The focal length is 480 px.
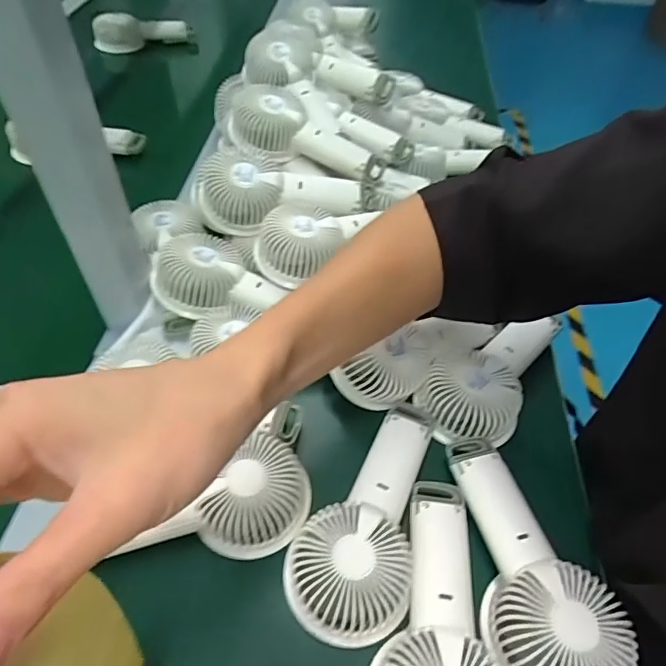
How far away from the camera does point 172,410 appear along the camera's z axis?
7.08 inches

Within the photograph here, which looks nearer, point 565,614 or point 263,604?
point 565,614

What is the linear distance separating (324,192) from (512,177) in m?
0.239

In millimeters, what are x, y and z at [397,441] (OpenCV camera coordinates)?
(52, 88, 387)

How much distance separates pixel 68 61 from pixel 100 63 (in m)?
0.730

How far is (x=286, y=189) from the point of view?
1.637ft

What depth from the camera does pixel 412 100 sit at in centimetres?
71.8

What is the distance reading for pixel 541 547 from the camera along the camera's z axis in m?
0.332

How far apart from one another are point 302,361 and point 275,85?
458 mm

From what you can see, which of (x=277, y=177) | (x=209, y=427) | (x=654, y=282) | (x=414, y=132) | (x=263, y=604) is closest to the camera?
(x=209, y=427)

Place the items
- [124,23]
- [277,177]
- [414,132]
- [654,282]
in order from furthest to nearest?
[124,23]
[414,132]
[277,177]
[654,282]

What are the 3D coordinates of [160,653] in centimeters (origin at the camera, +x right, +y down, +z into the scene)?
(-12.6, 23.4, 33.6)

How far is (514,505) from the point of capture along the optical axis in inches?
13.73

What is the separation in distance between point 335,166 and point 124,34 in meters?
0.589

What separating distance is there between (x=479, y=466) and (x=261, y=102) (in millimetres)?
441

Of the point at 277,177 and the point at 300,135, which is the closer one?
the point at 277,177

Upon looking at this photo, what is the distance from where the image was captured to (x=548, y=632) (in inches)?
11.60

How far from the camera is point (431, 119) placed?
698 mm

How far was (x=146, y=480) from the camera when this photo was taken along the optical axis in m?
0.163

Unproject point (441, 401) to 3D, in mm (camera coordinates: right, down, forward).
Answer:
(93, 60, 415)

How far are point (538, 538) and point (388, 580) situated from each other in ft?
0.371

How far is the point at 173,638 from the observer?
34.4 centimetres

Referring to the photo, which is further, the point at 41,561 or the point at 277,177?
the point at 277,177
